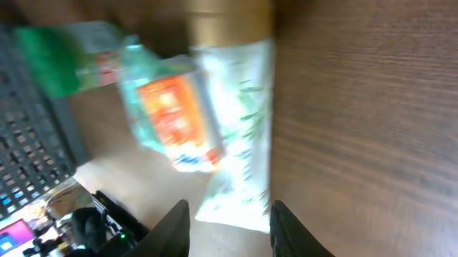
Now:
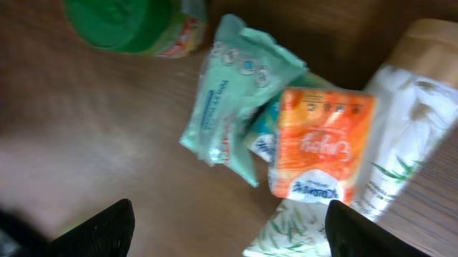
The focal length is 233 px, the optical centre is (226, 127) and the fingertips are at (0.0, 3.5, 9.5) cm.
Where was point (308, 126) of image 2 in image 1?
[160, 111]
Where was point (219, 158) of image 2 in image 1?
[155, 146]
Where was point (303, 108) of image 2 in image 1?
[151, 99]
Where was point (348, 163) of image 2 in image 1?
[196, 132]
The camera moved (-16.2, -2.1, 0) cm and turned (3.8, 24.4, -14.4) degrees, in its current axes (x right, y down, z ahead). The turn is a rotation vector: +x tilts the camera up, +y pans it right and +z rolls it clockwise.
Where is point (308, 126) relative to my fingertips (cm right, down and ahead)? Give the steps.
Match in image 1: (160, 111)
Lens distortion: small
Without the rotation = (160, 111) rotated by (-3.8, -24.4, 14.4) degrees = (37, 90)
Shift in x = 37 - 308 = -271 px
Pixels from centre = 37 - 226 = -189 px
Depth = (focal length * move right - pixels from centre * move ahead) / shift = (233 * (-16.2) - (-189) * 0) / (-271) = (-3774.6 - 0) / (-271) = -3774.6 / (-271) = 13.9 cm
Right of the camera = (x - centre x) * depth / focal length = (308 - 226) * 13.9 / 233 = 4.9 cm
Down from the camera = (y - centre y) * depth / focal length = (126 - 127) * 13.9 / 233 = -0.1 cm
Offset = (right, down, depth) - fingertips = (4.9, -0.1, 13.9) - (0.0, 3.5, 9.5) = (4.9, -3.6, 4.4) cm
Between the fingers? no
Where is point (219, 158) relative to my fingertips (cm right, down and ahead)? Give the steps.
Match in image 1: (155, 146)
Lens distortion: small
Without the rotation = (155, 146) rotated by (-3.8, -24.4, 14.4) degrees = (15, 131)
Shift in x = 15 - 219 = -204 px
Pixels from centre = 15 - 226 = -211 px
Depth = (focal length * move right - pixels from centre * move ahead) / shift = (233 * (-16.2) - (-211) * 0) / (-204) = (-3774.6 - 0) / (-204) = -3774.6 / (-204) = 18.5 cm
Right of the camera = (x - centre x) * depth / focal length = (219 - 226) * 18.5 / 233 = -0.6 cm
Down from the camera = (y - centre y) * depth / focal length = (158 - 127) * 18.5 / 233 = 2.5 cm
Offset = (right, down, depth) - fingertips = (-0.6, 2.5, 18.5) - (0.0, 3.5, 9.5) = (-0.6, -1.0, 9.0) cm
Between the fingers? no
